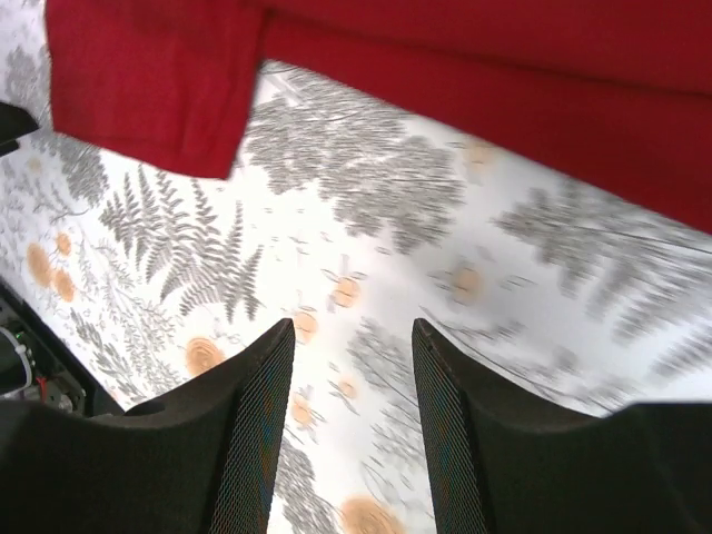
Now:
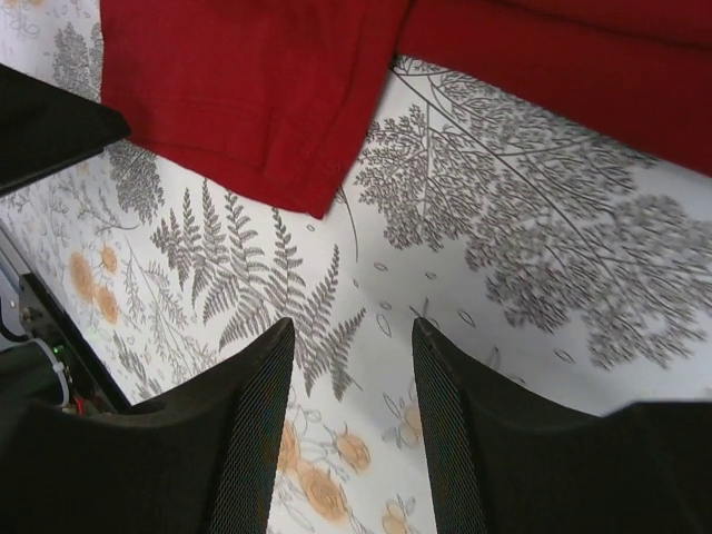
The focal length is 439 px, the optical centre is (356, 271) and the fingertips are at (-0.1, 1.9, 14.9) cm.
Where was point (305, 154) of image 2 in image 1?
[208, 134]
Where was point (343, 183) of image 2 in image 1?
[237, 152]
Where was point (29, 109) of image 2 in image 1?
out of view
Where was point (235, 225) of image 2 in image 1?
[165, 196]
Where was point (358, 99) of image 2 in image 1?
[239, 91]
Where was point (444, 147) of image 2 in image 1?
[297, 119]
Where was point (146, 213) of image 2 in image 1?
[94, 198]
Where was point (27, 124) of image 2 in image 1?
out of view
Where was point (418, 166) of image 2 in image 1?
[284, 134]
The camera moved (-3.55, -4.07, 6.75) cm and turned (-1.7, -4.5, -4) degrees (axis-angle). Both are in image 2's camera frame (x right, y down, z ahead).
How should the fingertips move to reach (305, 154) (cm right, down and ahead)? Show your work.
In image 1: (208, 134)
Lens distortion: small
With the camera's turn undone = (208, 134) rotated by (1.7, 4.5, 4) degrees = (254, 114)
Parallax in x = 254 - 305 = -51 px
Pixels from centre = 254 - 356 = -102 px
Depth = (focal length · move right - pixels from centre · move ahead) / parallax = (439 · (-3.55) - (-102) · 6.75) / (-51) = (-1558.45 - (-688.5)) / (-51) = -869.95 / (-51) = 17.1 cm
Right of the camera = (x - centre x) · depth / focal length = (305 - 356) · 17.1 / 439 = -2.0 cm
Down from the camera = (y - centre y) · depth / focal length = (154 - 271) · 17.1 / 439 = -4.6 cm
From the fingertips = (right, down, depth) - fingertips = (-2.0, -4.6, 17.1) - (-0.1, 1.9, 14.9) = (-1.9, -6.5, 2.2) cm
If I closed now, would that point be between the fingertips? no
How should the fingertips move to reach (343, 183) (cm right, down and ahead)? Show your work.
In image 1: (237, 152)
Lens distortion: small
With the camera's turn undone = (237, 152) rotated by (1.7, 4.5, 4) degrees = (281, 133)
Parallax in x = 281 - 343 = -62 px
Pixels from centre = 281 - 356 = -75 px
Depth = (focal length · move right - pixels from centre · move ahead) / parallax = (439 · (-3.55) - (-75) · 6.75) / (-62) = (-1558.45 - (-506.25)) / (-62) = -1052.2 / (-62) = 17.0 cm
Right of the camera = (x - centre x) · depth / focal length = (343 - 356) · 17.0 / 439 = -0.5 cm
Down from the camera = (y - centre y) · depth / focal length = (183 - 271) · 17.0 / 439 = -3.4 cm
From the fingertips = (right, down, depth) - fingertips = (-0.5, -3.4, 17.0) - (-0.1, 1.9, 14.9) = (-0.4, -5.3, 2.1) cm
If I closed now, would that point be between the fingertips? no
